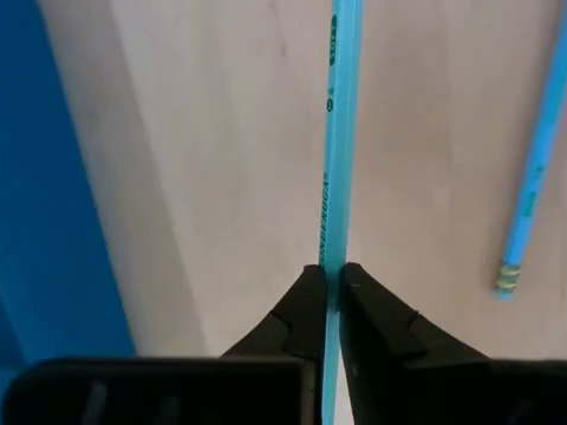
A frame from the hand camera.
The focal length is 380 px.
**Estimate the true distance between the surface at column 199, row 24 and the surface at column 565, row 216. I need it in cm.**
Around 17.9 centimeters, point to point.

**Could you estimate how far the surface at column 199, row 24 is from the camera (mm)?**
Somewhere near 169 millimeters.

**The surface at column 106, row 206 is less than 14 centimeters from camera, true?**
no

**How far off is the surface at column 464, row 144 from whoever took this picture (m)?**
I'd estimate 0.158 meters.

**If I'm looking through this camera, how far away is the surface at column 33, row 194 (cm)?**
That's 16.8 centimeters.

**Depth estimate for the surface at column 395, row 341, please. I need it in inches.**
2.5 inches or so.

